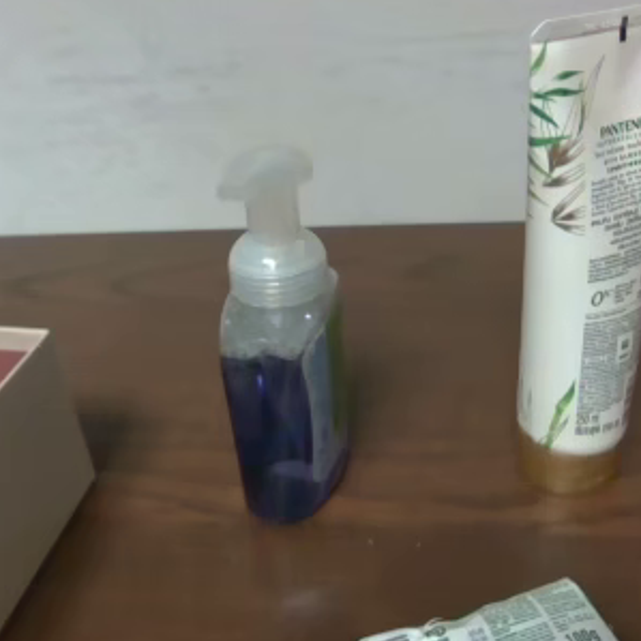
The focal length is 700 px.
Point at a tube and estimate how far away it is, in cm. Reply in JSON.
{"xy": [609, 52], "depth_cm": 24.0}
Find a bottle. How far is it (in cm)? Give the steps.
Position in the image: (281, 311)
Edges: (221, 339), (339, 331)
Size in pixels = √((339 - 221)² + (339 - 331)²) = 118 px
Physical size ≈ 5.2 cm
Distance = focal length × physical size / size in pixels = 700 × 5.2 / 118 = 30.8 cm
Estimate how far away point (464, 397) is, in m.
0.401
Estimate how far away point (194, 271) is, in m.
0.575
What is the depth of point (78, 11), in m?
0.560
